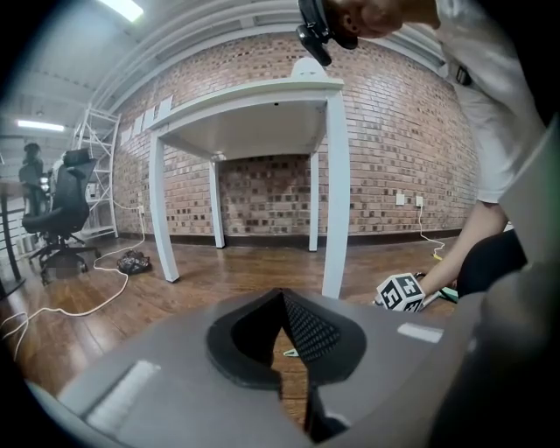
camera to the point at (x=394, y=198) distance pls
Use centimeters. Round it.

87

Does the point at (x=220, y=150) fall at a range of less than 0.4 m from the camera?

no

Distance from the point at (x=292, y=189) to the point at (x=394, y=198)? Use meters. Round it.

0.85

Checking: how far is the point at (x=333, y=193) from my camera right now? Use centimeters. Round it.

36

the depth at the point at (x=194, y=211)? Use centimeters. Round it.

104

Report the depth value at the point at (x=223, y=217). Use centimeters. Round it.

102

